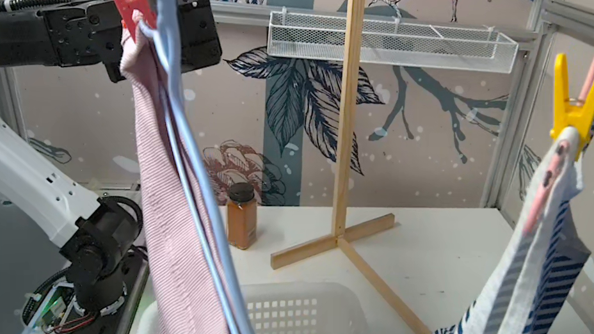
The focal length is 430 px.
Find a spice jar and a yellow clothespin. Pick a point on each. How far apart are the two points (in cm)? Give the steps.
Spice jar: pixel (242, 199), depth ≈ 74.8 cm
Yellow clothespin: pixel (570, 114), depth ≈ 23.1 cm
Difference across the image ≈ 29.0 cm
Depth difference = 74.8 − 23.1 = 51.7 cm
Total distance = √(difference across the image² + depth difference²) = √(29.0² + 51.7²) = 59.3 cm
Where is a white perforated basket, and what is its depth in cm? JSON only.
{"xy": [310, 324], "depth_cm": 57.7}
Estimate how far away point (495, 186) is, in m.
1.005
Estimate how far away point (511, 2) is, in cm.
85.1
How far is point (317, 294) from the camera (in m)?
0.576
